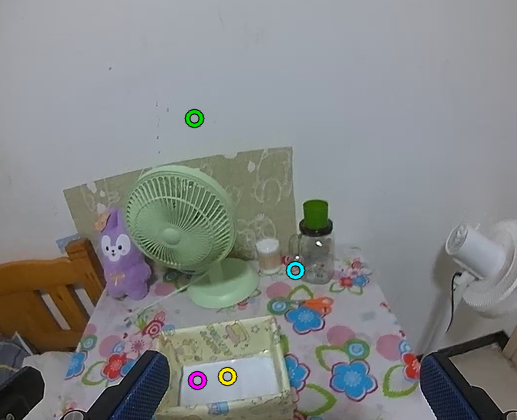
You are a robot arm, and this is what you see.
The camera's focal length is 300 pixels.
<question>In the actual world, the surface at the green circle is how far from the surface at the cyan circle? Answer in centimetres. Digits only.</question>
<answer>43.1</answer>
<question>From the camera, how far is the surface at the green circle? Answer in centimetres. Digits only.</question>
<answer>64.9</answer>
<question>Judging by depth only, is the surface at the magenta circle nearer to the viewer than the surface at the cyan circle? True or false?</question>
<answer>true</answer>
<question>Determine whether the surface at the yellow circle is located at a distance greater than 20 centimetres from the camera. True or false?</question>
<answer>true</answer>
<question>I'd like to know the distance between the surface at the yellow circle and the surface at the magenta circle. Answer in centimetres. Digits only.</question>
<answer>5.7</answer>
